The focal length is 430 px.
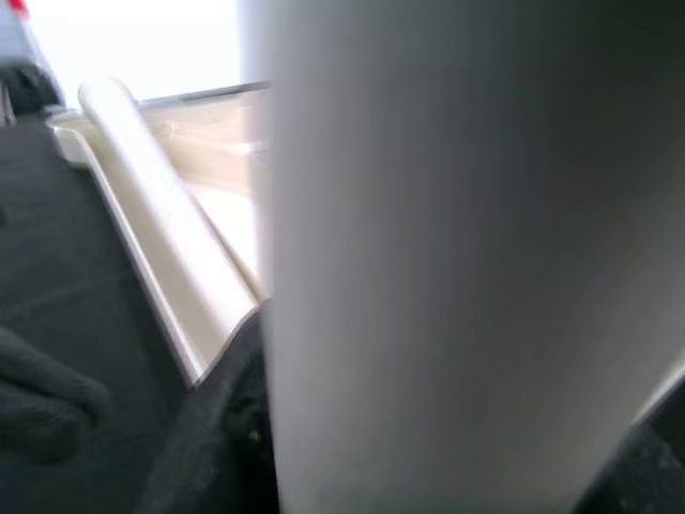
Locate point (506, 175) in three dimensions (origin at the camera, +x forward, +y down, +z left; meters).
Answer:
(0.040, -0.007, -0.015)

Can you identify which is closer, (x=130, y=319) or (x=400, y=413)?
(x=400, y=413)

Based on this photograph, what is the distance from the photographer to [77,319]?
0.26 metres

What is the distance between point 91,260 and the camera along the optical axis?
0.30 metres

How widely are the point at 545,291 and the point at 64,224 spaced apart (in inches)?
14.41

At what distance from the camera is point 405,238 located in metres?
0.04

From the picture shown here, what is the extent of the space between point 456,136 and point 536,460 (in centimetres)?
4.9

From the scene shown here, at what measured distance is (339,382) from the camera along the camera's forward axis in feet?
0.18

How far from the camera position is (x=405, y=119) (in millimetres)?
37

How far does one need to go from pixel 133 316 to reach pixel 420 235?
0.26 m

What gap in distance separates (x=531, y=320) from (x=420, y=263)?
15mm

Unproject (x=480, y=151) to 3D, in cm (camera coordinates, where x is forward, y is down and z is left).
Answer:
(3.9, -0.9, -1.2)

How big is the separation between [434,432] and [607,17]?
0.159 ft

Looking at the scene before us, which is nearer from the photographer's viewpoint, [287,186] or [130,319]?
[287,186]

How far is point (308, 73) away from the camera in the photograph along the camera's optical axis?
0.149 ft

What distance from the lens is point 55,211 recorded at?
339mm

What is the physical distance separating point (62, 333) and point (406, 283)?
10.55 inches

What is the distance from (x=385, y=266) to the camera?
1.77 inches

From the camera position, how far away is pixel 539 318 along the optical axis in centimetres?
4.8

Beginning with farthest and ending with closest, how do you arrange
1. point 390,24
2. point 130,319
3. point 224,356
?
point 130,319
point 224,356
point 390,24

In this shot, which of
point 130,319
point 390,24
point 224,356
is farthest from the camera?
point 130,319

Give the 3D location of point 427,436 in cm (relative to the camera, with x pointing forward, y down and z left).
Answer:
(5.7, 2.4, -1.1)
